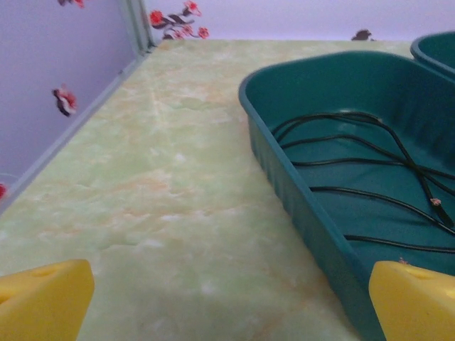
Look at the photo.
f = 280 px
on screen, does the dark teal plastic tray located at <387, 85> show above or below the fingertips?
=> above
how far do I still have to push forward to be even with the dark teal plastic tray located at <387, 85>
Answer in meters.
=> about 0.204 m
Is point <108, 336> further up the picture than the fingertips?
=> no
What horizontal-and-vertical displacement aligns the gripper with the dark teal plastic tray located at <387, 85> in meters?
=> 0.148 m to the right, 0.014 m up
